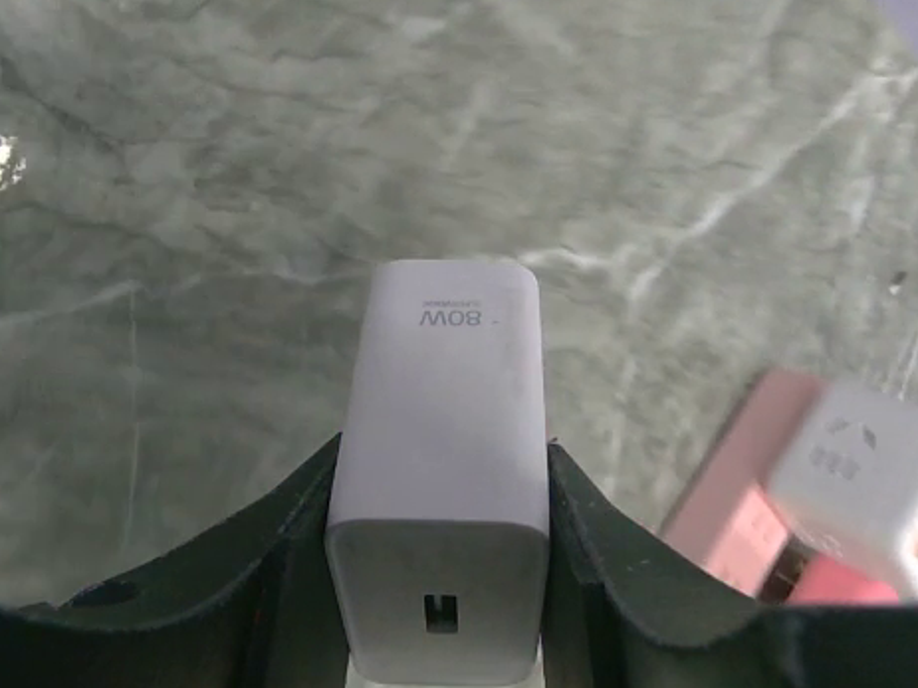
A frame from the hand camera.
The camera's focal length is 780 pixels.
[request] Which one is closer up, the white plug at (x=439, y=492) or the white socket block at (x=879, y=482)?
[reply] the white plug
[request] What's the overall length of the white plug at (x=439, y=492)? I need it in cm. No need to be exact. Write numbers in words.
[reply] seven centimetres
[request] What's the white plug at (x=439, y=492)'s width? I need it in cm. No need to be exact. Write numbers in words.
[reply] three centimetres
